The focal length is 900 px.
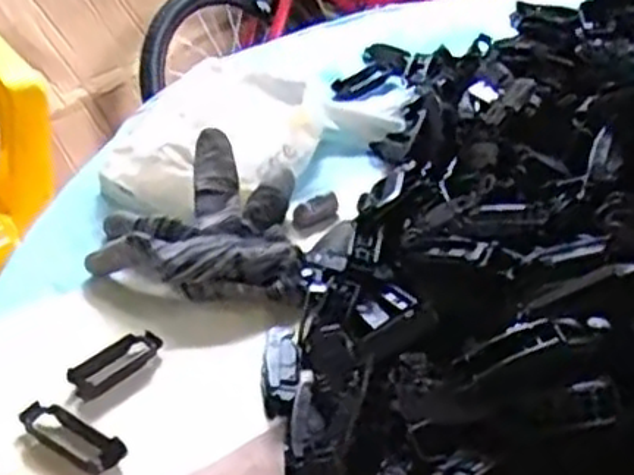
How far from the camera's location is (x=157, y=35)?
6.593ft

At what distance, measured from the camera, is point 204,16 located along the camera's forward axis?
2097 mm

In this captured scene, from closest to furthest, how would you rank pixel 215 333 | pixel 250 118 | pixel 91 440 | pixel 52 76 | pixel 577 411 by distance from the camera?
pixel 577 411 < pixel 91 440 < pixel 215 333 < pixel 250 118 < pixel 52 76

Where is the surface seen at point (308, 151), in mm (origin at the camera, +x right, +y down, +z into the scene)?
(-5, -58, 606)

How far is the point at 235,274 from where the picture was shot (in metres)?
0.48

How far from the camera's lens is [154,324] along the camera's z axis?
0.47 metres

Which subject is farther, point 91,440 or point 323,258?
point 323,258

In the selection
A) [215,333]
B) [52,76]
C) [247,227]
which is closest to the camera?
[215,333]

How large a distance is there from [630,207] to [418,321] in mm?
105

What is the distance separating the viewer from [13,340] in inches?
18.32

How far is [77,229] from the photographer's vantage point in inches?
21.15

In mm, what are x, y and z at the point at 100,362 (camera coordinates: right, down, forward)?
(-106, 62, 440)

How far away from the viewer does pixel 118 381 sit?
437 mm

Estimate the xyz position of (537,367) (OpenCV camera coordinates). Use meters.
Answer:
(0.087, 0.051, 0.359)

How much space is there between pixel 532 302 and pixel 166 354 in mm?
183

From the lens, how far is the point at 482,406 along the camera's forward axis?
36.2cm

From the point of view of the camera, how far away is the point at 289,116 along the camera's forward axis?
60.6cm

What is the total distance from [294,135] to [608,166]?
0.785ft

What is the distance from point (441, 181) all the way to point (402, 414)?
21.5 cm

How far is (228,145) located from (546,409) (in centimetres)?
25.9

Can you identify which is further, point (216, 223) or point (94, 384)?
point (216, 223)

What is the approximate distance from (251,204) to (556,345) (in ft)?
0.73
